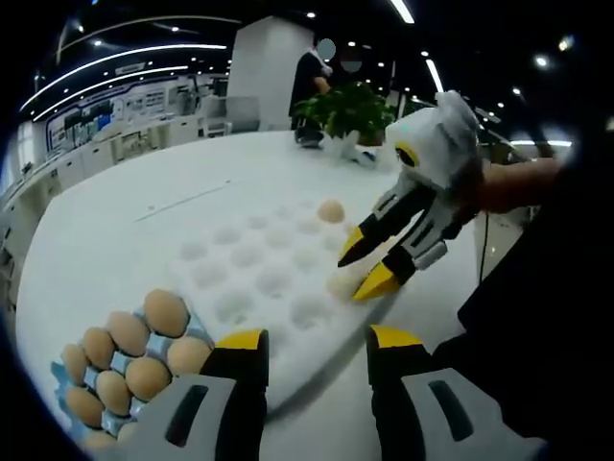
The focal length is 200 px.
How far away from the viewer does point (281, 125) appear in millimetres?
2468

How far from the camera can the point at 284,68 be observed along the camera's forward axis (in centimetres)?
220.9

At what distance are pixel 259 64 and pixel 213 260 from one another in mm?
3551

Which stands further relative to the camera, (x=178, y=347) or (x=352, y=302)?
(x=352, y=302)

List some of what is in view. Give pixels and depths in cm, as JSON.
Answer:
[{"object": "white foam egg tray", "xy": [254, 274], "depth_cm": 21.6}, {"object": "potted plant", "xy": [350, 110], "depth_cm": 63.3}]

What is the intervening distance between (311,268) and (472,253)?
40.4cm

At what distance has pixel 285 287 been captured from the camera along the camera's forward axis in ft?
0.686

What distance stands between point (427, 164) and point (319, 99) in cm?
75.4

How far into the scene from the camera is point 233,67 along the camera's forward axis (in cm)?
259.9

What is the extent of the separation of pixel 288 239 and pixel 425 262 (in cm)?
17.9

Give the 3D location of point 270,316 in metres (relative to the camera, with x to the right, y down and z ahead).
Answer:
(-0.041, 0.077, 0.176)

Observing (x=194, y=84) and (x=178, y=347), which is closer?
(x=178, y=347)

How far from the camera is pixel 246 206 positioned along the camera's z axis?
0.380 m

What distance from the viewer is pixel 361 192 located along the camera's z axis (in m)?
0.526

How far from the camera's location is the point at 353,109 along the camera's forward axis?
64.6cm

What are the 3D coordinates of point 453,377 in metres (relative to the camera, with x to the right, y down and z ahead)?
(0.051, 0.053, 0.047)

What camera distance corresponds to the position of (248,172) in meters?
0.531

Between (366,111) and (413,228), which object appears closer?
(413,228)
